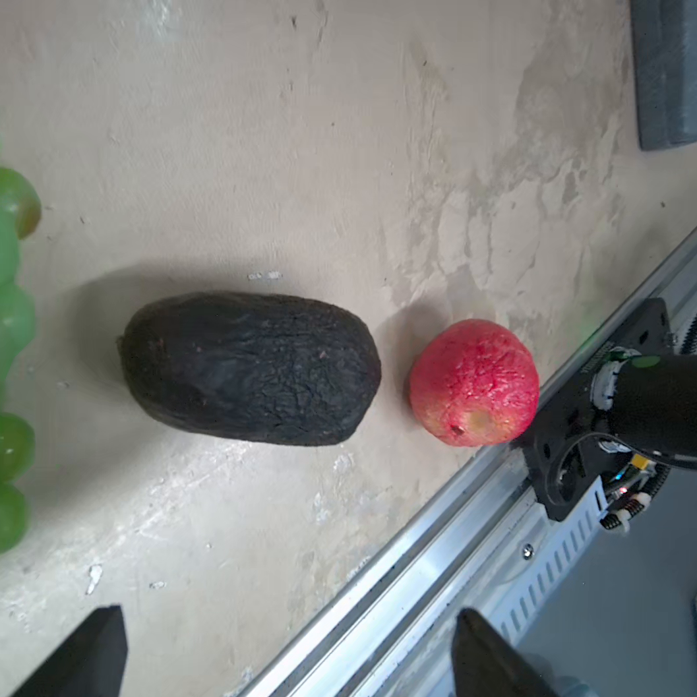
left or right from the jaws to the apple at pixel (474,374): right
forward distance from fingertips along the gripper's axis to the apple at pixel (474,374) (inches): 4
